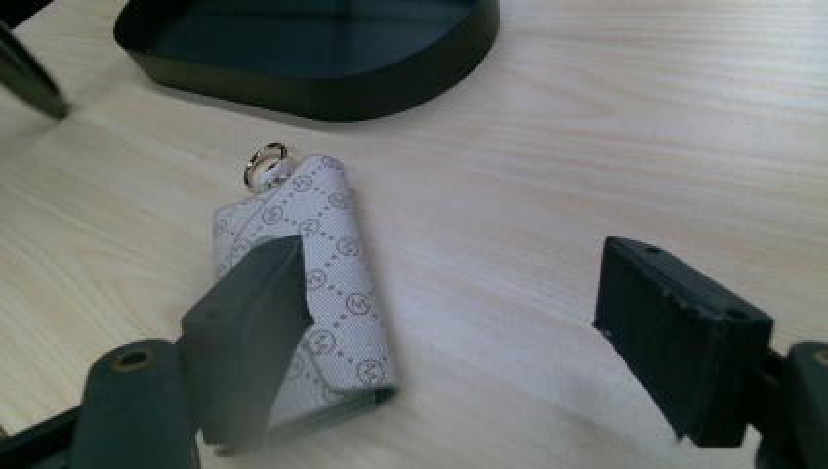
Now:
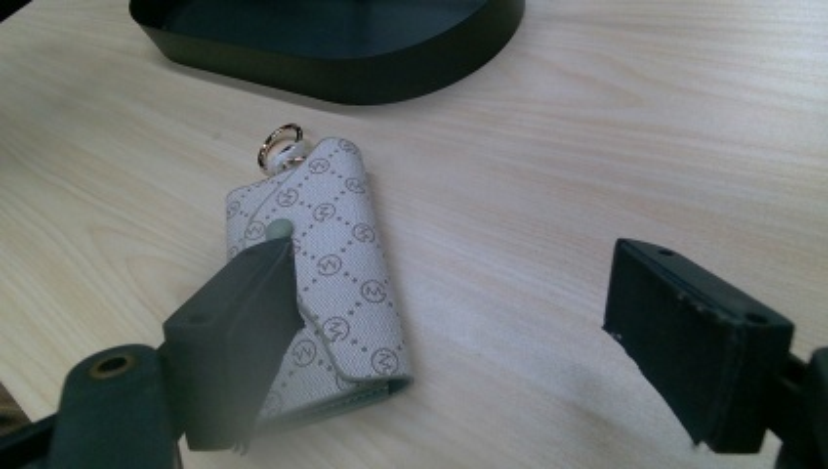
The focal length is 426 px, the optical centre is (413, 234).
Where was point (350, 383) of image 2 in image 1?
[337, 395]
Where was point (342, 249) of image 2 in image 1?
[327, 263]
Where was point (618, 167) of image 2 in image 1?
[592, 174]
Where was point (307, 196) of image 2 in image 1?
[292, 213]
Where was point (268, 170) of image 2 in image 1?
[254, 188]
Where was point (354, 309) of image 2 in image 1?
[339, 322]
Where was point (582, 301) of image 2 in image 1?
[562, 306]
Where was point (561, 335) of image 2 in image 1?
[542, 339]
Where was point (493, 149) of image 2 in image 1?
[472, 161]
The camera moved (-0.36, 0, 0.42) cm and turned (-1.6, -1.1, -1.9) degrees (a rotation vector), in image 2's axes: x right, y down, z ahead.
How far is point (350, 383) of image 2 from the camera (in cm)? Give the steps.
Same point in image 1: (337, 395)
Lens distortion: small
Corrected for the turn = (337, 395) rotated by (1.6, 1.1, 1.9) degrees = (341, 379)
Parallax in x = 341 − 350 = -9 px, too small to triangulate
Depth ≈ 12.8 cm
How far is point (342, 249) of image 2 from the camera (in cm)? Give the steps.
Same point in image 1: (327, 263)
Lens distortion: small
Corrected for the turn = (327, 263) rotated by (1.6, 1.1, 1.9) degrees = (335, 248)
Parallax in x = 335 − 342 = -7 px, too small to triangulate
Depth ≈ 14.9 cm
